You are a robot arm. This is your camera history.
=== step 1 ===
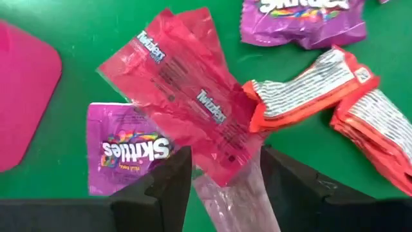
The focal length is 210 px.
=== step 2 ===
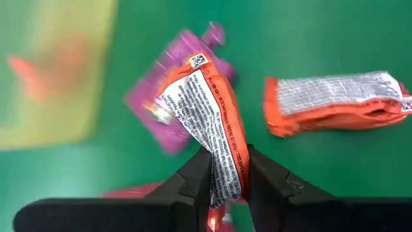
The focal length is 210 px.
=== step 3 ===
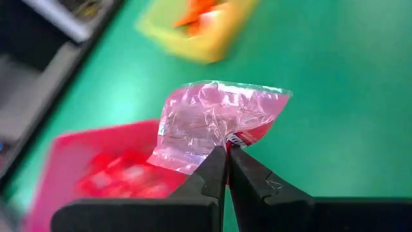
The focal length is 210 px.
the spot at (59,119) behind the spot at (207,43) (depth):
10.9 cm
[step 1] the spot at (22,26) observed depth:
17.1 cm
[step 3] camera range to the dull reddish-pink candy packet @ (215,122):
12.2 cm
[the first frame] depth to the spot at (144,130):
14.7 cm
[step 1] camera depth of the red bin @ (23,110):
15.0 cm
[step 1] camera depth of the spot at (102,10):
16.1 cm
